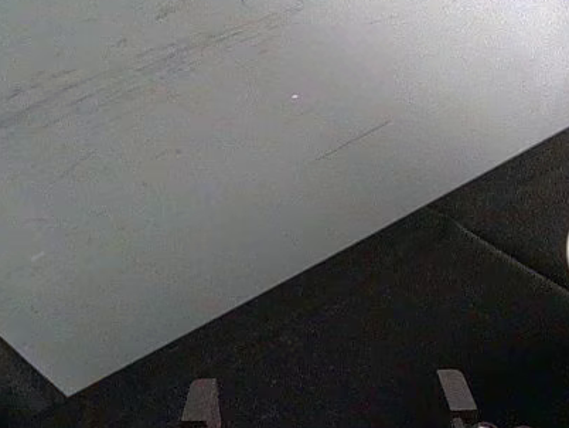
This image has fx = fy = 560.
**Question:** Estimate depth: the point at [116, 376].
[a] 64.5 cm [b] 27.9 cm [c] 18.4 cm [d] 42.4 cm
**Answer:** [d] 42.4 cm

**Question:** Range to the point at [283, 13]?
[a] 96.9 cm [b] 65.6 cm [c] 143.1 cm
**Answer:** [b] 65.6 cm

**Question:** The point at [460, 173] and the point at [316, 54]: distance?
[a] 14.8 cm [b] 57.4 cm [c] 29.1 cm [d] 7.5 cm
**Answer:** [c] 29.1 cm

**Question:** what depth is the point at [460, 173] at
[a] 81.4 cm [b] 37.3 cm [c] 177.4 cm [d] 17.1 cm
**Answer:** [a] 81.4 cm

**Question:** In this image, is the point at [179, 197] over 140 cm away from the camera?
[a] Yes [b] No
**Answer:** [b] No

**Question:** What's the distance from my viewpoint to the point at [316, 54]?
[a] 314.2 cm [b] 146.8 cm [c] 68.5 cm [d] 672.8 cm
**Answer:** [c] 68.5 cm

